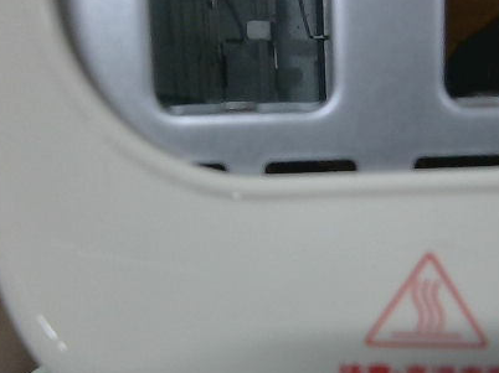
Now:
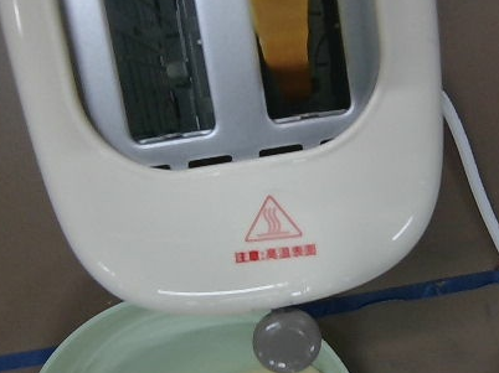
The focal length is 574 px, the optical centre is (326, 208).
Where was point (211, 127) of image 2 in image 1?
[322, 96]
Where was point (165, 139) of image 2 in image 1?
[223, 111]
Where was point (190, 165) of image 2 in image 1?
[268, 169]
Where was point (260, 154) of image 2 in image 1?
[415, 164]
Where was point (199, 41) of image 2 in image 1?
out of view
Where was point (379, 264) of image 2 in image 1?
out of view
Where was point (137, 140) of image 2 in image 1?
[166, 106]
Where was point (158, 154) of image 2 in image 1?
[205, 138]
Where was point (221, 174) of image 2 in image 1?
[332, 195]
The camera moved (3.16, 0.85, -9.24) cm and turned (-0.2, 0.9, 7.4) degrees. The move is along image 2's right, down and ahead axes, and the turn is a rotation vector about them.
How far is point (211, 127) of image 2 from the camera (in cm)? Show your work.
In image 1: (322, 96)
Lens distortion: small
Without the rotation = (322, 96) rotated by (0.2, -0.9, -7.4) degrees = (298, 96)
Parallax in x = 298 - 211 = 87 px
Pixels from centre = 298 - 326 = -28 px
Depth = (focal length * move right - pixels from centre * move ahead) / parallax = (574 * 3.16 - (-28) * (-9.24)) / 87 = (1813.84 - 258.72) / 87 = 1555.12 / 87 = 17.9 cm
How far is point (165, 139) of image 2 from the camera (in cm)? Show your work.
In image 1: (223, 111)
Lens distortion: small
Without the rotation = (223, 111) rotated by (0.2, -0.9, -7.4) degrees = (202, 123)
Parallax in x = 202 - 165 = 37 px
Pixels from centre = 202 - 326 = -124 px
Depth = (focal length * move right - pixels from centre * move ahead) / parallax = (574 * 3.16 - (-124) * (-9.24)) / 37 = (1813.84 - 1145.76) / 37 = 668.08 / 37 = 18.1 cm
